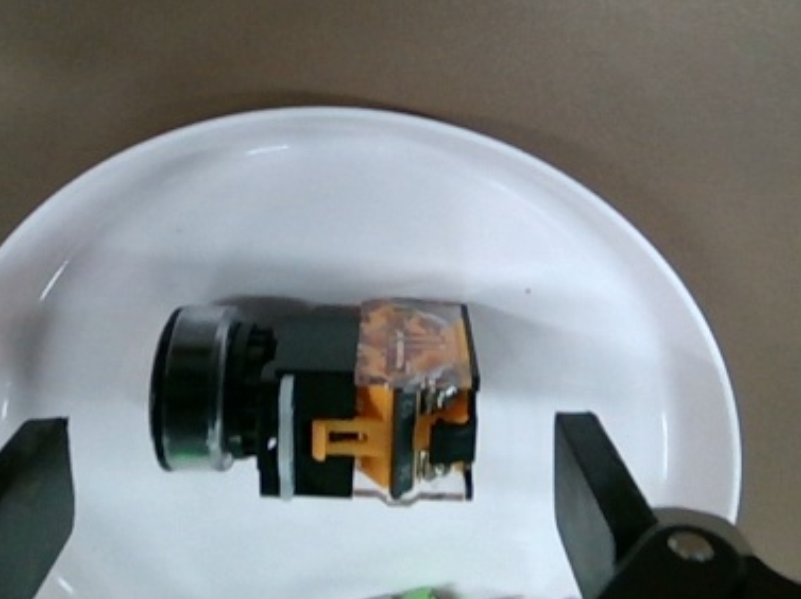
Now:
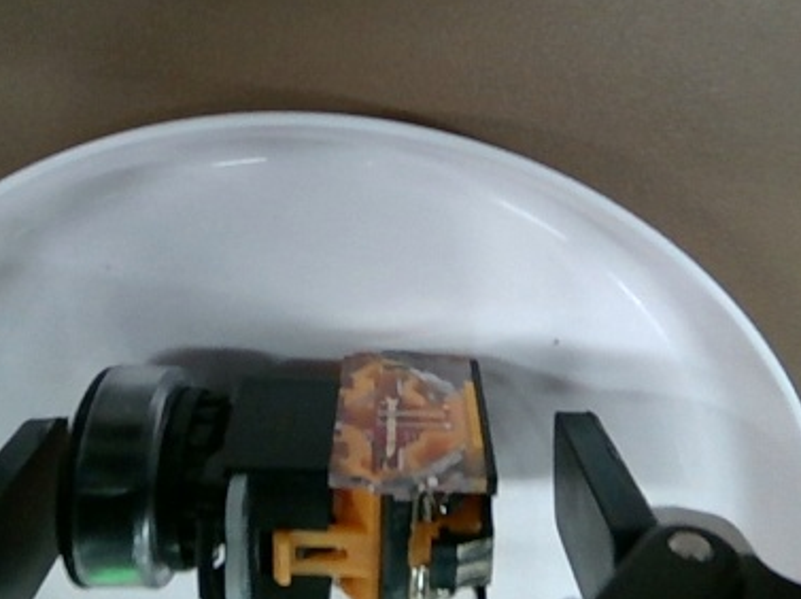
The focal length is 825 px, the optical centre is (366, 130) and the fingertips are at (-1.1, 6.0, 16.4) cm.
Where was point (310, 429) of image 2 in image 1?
[339, 347]
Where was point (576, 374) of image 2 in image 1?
[543, 318]
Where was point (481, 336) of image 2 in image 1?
[469, 285]
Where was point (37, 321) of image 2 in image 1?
[120, 274]
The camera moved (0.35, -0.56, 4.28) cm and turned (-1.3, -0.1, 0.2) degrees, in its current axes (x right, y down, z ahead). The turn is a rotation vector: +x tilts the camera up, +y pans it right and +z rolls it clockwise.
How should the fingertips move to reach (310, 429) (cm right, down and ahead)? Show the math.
In image 1: (339, 347)
Lens distortion: small
With the camera's turn undone = (339, 347) rotated by (1.3, 0.1, -0.2) degrees = (341, 327)
Disparity in y = 327 - 429 = -102 px
Pixels from centre = 327 - 130 = 197 px
Depth = (focal length * move down - pixels from centre * move ahead) / disparity = (825 * (-0.56) - 197 * 4.28) / (-102) = (-462 - 843.16) / (-102) = -1305.16 / (-102) = 12.8 cm
Right of the camera = (x - centre x) * depth / focal length = (310 - 366) * 12.8 / 825 = -0.9 cm
Down from the camera = (y - centre y) * depth / focal length = (429 - 130) * 12.8 / 825 = 4.6 cm
From the fingertips = (right, down, depth) - fingertips = (-0.9, 4.6, 12.8) - (-1.1, 6.0, 16.4) = (0.2, -1.4, -3.6) cm
Would closing now pinch that exact spot? maybe
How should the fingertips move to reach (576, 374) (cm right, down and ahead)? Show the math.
In image 1: (543, 318)
Lens distortion: small
With the camera's turn undone = (543, 318) rotated by (1.3, 0.1, -0.2) degrees = (544, 298)
Disparity in y = 298 - 374 = -76 px
Pixels from centre = 298 - 130 = 168 px
Depth = (focal length * move down - pixels from centre * move ahead) / disparity = (825 * (-0.56) - 168 * 4.28) / (-76) = (-462 - 719.04) / (-76) = -1181.04 / (-76) = 15.5 cm
Right of the camera = (x - centre x) * depth / focal length = (576 - 366) * 15.5 / 825 = 3.9 cm
Down from the camera = (y - centre y) * depth / focal length = (374 - 130) * 15.5 / 825 = 4.6 cm
From the fingertips = (right, down, depth) - fingertips = (3.9, 4.6, 15.5) - (-1.1, 6.0, 16.4) = (5.0, -1.4, -0.9) cm
Would closing now pinch that exact spot? no
